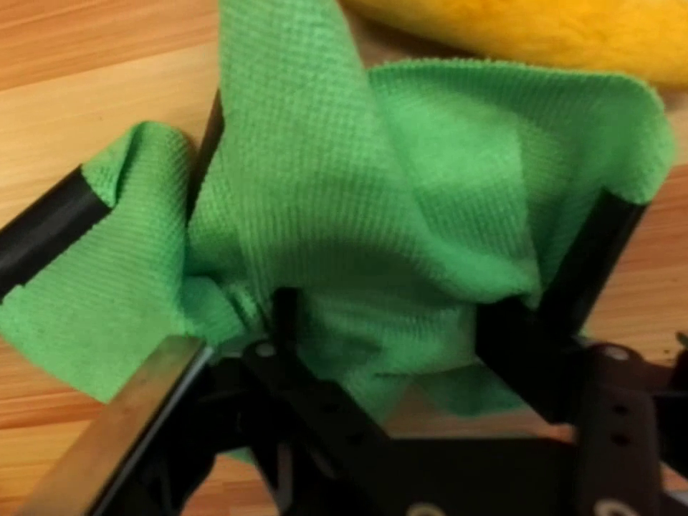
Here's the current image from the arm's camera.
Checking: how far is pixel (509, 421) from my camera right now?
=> 0.183 m
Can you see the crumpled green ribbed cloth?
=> yes
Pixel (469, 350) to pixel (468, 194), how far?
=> 0.050 m
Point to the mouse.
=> no mouse visible
